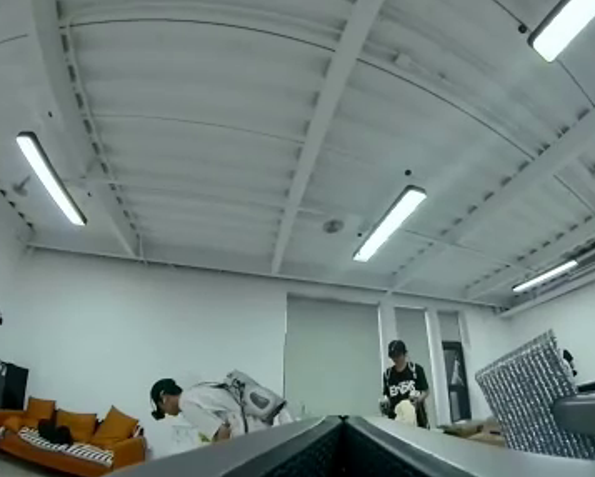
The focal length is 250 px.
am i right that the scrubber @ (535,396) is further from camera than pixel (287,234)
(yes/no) No
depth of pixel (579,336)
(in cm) 239.1 centimeters
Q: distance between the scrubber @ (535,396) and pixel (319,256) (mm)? 3042 millimeters
